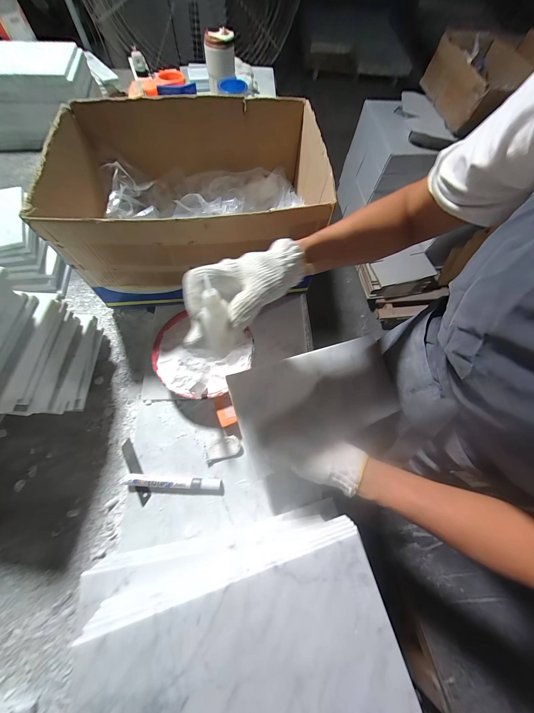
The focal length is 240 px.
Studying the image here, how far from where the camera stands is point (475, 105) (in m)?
0.934

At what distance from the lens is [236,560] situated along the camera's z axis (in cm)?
28.6

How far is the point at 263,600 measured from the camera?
0.254 m

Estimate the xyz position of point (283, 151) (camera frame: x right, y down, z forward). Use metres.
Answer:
(0.036, -0.452, 0.536)

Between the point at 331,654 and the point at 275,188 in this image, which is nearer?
the point at 331,654

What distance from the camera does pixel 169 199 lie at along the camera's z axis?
57.2 cm

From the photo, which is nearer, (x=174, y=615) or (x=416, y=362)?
(x=174, y=615)

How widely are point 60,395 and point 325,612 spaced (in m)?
0.444

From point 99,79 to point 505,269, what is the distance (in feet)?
4.219

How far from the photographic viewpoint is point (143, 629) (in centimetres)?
24.0

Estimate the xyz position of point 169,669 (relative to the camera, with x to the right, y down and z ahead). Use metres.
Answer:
(-0.093, 0.299, 0.232)

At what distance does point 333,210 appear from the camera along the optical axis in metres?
0.342

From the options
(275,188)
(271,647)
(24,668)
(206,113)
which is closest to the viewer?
(271,647)

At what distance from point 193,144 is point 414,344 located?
55.8 centimetres

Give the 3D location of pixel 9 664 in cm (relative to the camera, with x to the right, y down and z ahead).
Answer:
(-33.0, 39.5, 31.0)

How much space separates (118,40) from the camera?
977 mm

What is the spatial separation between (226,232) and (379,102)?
149.3 centimetres

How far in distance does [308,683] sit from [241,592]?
0.317 feet

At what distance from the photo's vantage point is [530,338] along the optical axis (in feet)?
0.557

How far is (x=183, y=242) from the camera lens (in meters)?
0.345

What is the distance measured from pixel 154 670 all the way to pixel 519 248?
48.2cm

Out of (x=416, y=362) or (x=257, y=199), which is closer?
(x=416, y=362)

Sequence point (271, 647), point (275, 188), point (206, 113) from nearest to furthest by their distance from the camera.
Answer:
1. point (271, 647)
2. point (206, 113)
3. point (275, 188)
